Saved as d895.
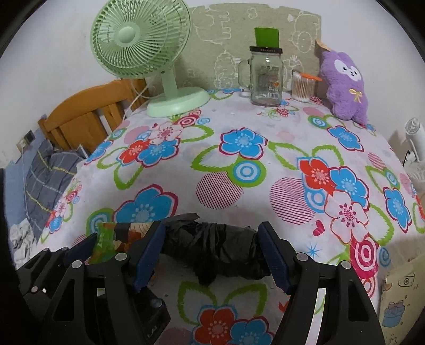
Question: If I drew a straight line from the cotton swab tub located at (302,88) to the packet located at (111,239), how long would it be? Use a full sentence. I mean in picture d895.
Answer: The 3D distance between the cotton swab tub located at (302,88) and the packet located at (111,239) comes to 19 inches.

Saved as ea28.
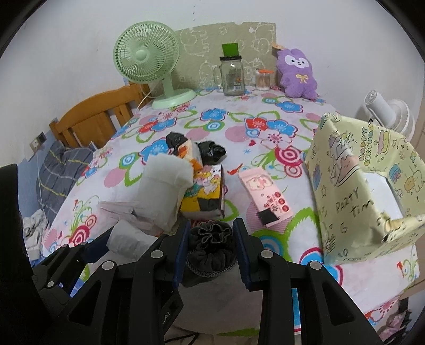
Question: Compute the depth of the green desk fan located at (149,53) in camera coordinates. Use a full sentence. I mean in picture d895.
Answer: The green desk fan located at (149,53) sits 8 inches from the camera.

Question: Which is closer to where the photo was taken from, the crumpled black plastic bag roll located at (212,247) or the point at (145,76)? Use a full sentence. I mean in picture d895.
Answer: Looking at the crumpled black plastic bag roll located at (212,247) and the point at (145,76), what sits nearer the lens is the crumpled black plastic bag roll located at (212,247).

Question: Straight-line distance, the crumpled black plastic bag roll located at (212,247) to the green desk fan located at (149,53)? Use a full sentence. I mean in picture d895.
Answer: The vector from the crumpled black plastic bag roll located at (212,247) to the green desk fan located at (149,53) has a length of 12 inches.

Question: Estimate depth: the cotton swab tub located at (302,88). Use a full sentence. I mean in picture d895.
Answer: The estimated depth of the cotton swab tub located at (302,88) from the camera is 13 inches.

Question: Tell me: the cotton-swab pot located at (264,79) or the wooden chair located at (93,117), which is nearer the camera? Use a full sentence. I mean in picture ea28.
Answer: Of the two, the cotton-swab pot located at (264,79) and the wooden chair located at (93,117), the one nearest the camera is the cotton-swab pot.

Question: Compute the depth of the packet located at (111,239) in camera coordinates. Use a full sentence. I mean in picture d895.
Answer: From where the picture was taken, the packet located at (111,239) is about 5 inches away.

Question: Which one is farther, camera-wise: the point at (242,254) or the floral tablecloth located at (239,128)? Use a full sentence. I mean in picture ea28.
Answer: Between the point at (242,254) and the floral tablecloth located at (239,128), the object deeper in the scene is the floral tablecloth located at (239,128).

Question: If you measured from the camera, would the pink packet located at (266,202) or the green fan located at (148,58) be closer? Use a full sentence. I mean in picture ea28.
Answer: Of the pink packet located at (266,202) and the green fan located at (148,58), the one in front from the camera's view is the pink packet.

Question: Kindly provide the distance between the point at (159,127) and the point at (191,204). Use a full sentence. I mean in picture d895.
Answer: The Euclidean distance from the point at (159,127) to the point at (191,204) measures 8 inches.

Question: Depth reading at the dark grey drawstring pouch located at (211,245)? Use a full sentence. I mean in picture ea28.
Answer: The dark grey drawstring pouch located at (211,245) appears at a camera distance of 4 inches.

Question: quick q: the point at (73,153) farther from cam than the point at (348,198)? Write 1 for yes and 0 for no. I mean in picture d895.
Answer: 1

